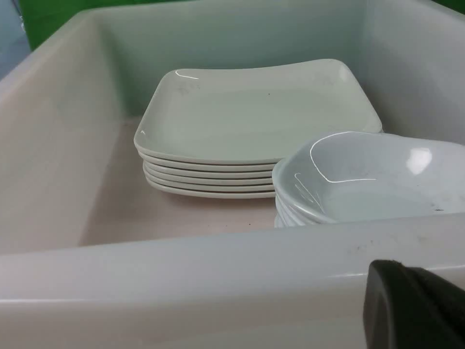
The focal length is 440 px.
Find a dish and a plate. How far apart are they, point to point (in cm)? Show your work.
Dish: at (361, 176), depth ~ 30.8 cm
Plate: at (231, 117), depth ~ 49.2 cm
Gap across the image ~ 11.5 cm
Depth gap = 49.2 - 30.8 = 18.4 cm
Straight-line distance = sqrt(gap across the image**2 + depth gap**2) = sqrt(11.5**2 + 18.4**2) = 21.7 cm
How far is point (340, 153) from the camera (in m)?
0.316
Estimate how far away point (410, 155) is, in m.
0.308
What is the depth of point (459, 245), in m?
0.145
